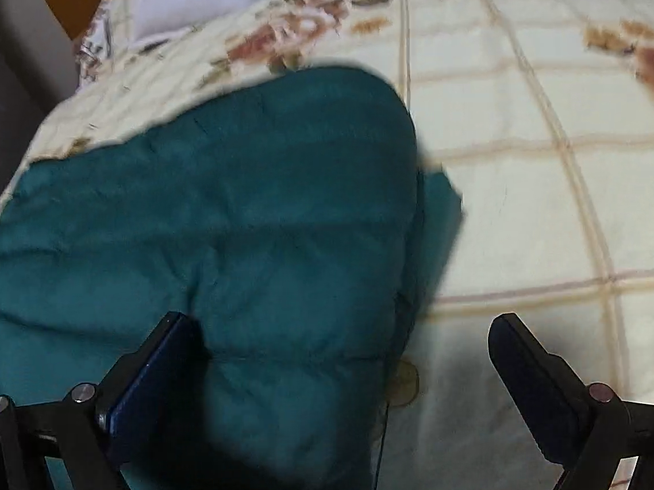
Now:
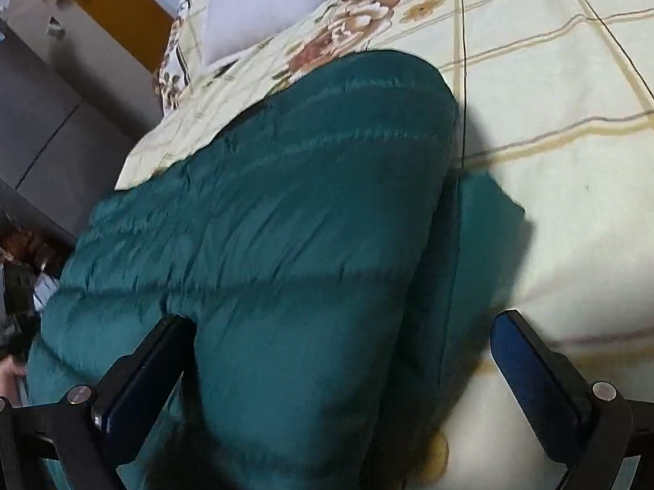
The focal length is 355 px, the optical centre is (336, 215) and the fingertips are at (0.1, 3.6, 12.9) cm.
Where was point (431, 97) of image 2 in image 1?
[402, 111]
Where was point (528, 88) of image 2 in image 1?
[462, 111]
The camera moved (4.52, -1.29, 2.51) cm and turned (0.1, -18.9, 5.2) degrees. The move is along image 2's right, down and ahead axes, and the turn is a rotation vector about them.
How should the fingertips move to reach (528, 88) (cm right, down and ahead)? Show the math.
Same point in image 1: (462, 111)
Lens distortion: too large to triangulate
Estimated depth ≈ 16.2 cm
Right of the camera ≈ 10.3 cm
Down from the camera ≈ -6.8 cm
Offset = (right, down, depth) - fingertips = (10.3, -6.8, 16.2) - (0.1, 3.6, 12.9) = (10.2, -10.4, 3.3) cm
Is that point where the fingertips would close? no
